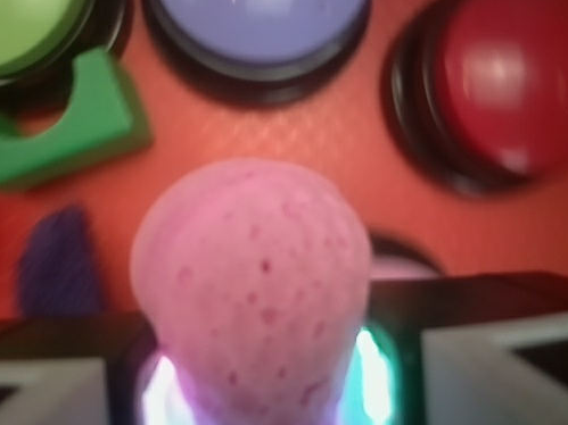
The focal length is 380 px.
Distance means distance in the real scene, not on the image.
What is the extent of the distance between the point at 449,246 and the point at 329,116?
7.4 centimetres

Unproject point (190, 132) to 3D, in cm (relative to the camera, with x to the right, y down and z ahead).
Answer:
(-3.6, -3.1, 14.5)

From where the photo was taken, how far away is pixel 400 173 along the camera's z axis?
6.12 inches

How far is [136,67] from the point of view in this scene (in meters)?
0.14

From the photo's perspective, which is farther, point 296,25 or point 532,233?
point 532,233

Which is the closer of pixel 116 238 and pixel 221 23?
pixel 221 23

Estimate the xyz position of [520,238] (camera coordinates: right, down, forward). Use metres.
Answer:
(0.103, 0.011, 0.163)

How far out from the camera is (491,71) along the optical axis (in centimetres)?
12.5

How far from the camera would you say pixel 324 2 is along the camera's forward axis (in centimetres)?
11.5

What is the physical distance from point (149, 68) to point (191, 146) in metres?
0.03

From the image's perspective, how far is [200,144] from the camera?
0.14 m

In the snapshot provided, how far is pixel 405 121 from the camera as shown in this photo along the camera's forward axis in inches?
5.63

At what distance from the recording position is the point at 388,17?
152 mm

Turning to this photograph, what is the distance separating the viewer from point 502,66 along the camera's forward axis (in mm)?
125

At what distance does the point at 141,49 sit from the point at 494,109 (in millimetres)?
131

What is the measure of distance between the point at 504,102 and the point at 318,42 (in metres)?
0.07

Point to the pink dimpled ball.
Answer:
(254, 301)

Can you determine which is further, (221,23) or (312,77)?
(312,77)
